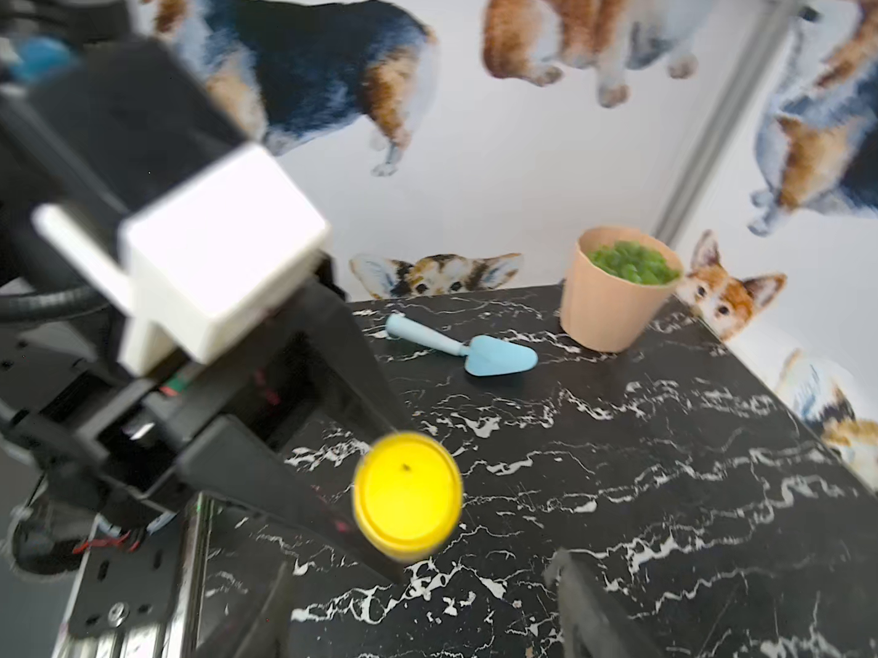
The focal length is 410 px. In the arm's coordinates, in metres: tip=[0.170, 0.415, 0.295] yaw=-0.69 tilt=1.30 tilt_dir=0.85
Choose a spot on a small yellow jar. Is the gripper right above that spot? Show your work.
Small yellow jar: pixel (408, 487)
Where the gripper would land: below the image
Error right in the image ≈ -0.005 m
Error up in the image ≈ 0.028 m
Image right, in the arm's axes = (cos(yaw), sin(yaw)) = (cos(-0.69), sin(-0.69)) = (0.771, -0.637)
Image up, in the arm's axes = (-sin(yaw), cos(yaw)) = (0.637, 0.771)
Move = error right * image right + error up * image up = -0.005 * (0.771, -0.637) + 0.028 * (0.637, 0.771) = (0.014, 0.025) m
Goal = tip + move = (0.170, 0.415) + (0.014, 0.025) = (0.184, 0.440) m
Length of the move = sqrt(0.014^2 + 0.025^2) = 0.029 m
Lined up (within 0.02 m)? 0.029 >= 0.02, so no
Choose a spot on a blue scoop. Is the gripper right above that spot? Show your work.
Blue scoop: pixel (494, 356)
Where the gripper would land: below the image
Error right in the image ≈ 0.108 m
Error up in the image ≈ 0.354 m
Image right, in the arm's axes = (cos(yaw), sin(yaw)) = (cos(-0.69), sin(-0.69)) = (0.771, -0.637)
Image up, in the arm's axes = (-sin(yaw), cos(yaw)) = (0.637, 0.771)
Move = error right * image right + error up * image up = 0.108 * (0.771, -0.637) + 0.354 * (0.637, 0.771) = (0.309, 0.204) m
Goal = tip + move = (0.170, 0.415) + (0.309, 0.204) = (0.479, 0.619) m
Length of the move = sqrt(0.309^2 + 0.204^2) = 0.370 m
Lined up (within 0.02 m)? 0.370 >= 0.02, so no
